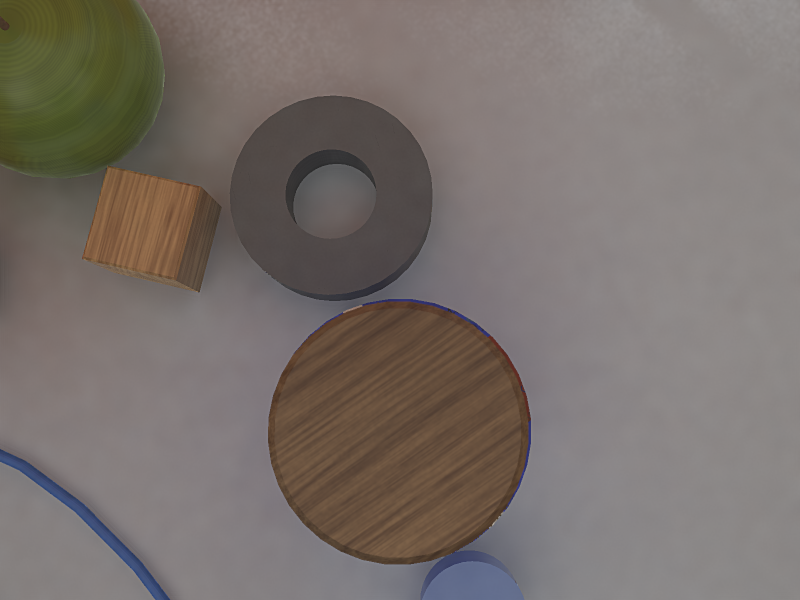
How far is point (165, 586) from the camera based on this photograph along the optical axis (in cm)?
31.7

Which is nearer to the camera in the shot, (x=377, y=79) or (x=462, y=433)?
(x=462, y=433)

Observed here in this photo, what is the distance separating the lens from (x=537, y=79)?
1.099 ft

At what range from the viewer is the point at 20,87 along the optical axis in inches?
10.71

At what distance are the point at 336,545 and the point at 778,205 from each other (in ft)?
0.692

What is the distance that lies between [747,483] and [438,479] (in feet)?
0.496

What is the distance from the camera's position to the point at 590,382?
32.1 centimetres

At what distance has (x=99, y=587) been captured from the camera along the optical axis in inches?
12.49

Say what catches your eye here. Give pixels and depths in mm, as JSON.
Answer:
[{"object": "block", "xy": [152, 229], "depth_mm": 298}]

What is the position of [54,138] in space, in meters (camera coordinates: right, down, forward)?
(-0.109, -0.051, 0.282)

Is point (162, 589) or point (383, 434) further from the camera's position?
point (162, 589)

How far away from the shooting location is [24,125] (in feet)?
0.910

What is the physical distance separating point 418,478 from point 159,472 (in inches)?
5.48

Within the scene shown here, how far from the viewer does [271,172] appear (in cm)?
31.4

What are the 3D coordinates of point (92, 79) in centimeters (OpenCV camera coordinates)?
(-9.6, -6.9, 27.8)

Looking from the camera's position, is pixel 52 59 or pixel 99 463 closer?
pixel 52 59

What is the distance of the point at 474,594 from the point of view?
29.2cm

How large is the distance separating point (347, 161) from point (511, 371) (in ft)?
0.440
